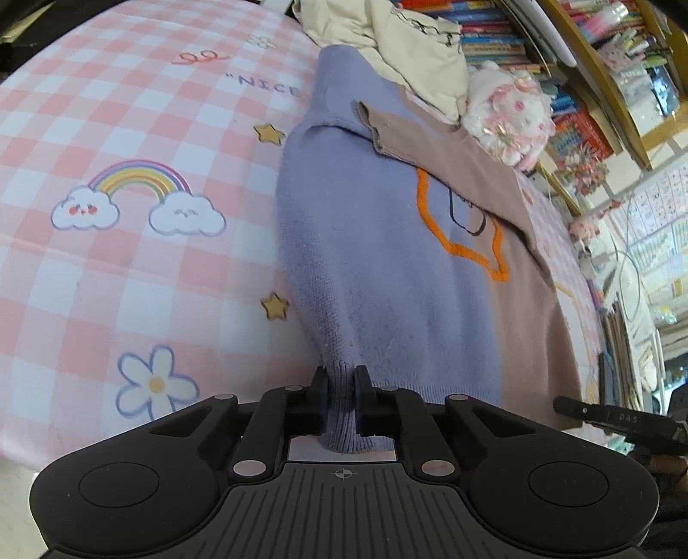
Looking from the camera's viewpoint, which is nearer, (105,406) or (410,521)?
(410,521)

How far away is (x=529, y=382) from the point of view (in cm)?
27.0

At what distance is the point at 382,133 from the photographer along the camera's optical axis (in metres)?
0.278

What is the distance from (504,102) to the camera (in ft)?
1.423

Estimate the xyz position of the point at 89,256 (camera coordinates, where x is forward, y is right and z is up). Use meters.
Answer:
(0.124, -0.129, 0.021)

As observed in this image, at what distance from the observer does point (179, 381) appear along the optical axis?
131mm

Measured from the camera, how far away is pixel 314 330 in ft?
0.532

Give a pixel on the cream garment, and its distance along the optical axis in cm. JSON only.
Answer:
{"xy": [413, 47], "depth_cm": 39.7}

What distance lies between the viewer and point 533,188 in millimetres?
622

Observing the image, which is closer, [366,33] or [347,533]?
[347,533]

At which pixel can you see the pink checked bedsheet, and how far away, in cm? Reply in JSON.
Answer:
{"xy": [108, 267], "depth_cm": 12.8}

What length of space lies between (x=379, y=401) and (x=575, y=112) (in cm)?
83.5

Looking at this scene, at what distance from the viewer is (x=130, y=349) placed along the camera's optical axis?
0.402 feet

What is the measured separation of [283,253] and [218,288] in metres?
0.042

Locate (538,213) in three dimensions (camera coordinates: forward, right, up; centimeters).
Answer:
(55.3, 39.0, 17.0)

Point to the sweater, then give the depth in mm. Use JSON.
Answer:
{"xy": [387, 267], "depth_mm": 211}

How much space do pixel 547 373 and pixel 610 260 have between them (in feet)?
1.748

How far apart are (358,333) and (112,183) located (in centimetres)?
16.8

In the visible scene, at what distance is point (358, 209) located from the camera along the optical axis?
0.724 feet

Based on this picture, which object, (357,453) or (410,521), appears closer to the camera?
(410,521)
